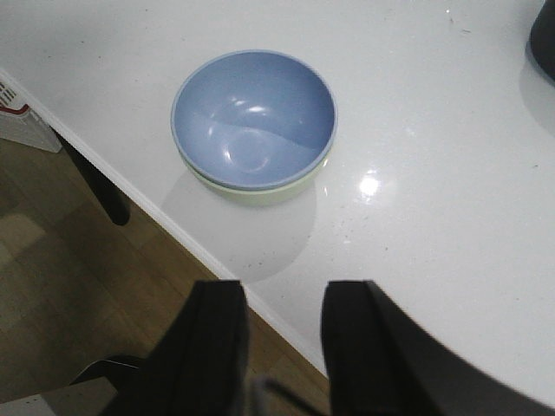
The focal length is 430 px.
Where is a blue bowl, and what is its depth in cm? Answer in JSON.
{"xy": [253, 113], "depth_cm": 40.4}
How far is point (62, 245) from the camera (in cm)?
126.3
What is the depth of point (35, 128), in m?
1.305
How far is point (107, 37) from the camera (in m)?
0.505
